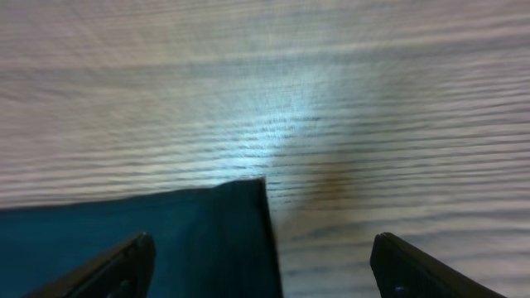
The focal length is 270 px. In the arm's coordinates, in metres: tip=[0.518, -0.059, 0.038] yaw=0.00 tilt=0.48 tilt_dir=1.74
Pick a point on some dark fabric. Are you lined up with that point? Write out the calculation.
Dark fabric: pixel (207, 223)
Spot straight below the gripper: (270, 217)
Gap right in the image ≈ -0.034 m
Gap up in the image ≈ -0.004 m
Image right, in the arm's axes = (cos(yaw), sin(yaw)) = (cos(0.00), sin(0.00)) = (1.000, 0.000)
Image up, in the arm's axes = (-sin(yaw), cos(yaw)) = (0.000, 1.000)
Move = gap right × image right + gap up × image up = -0.034 × (1.000, 0.000) + (-0.004) × (0.000, 1.000) = (-0.034, -0.004) m
New position = tip + move = (0.518, -0.059) + (-0.034, -0.004) = (0.484, -0.063) m
Distance to move = √((-0.034)² + (-0.004)²) = 0.034 m
Lined up (within 0.02 m)? 0.034 ≥ 0.02, so no
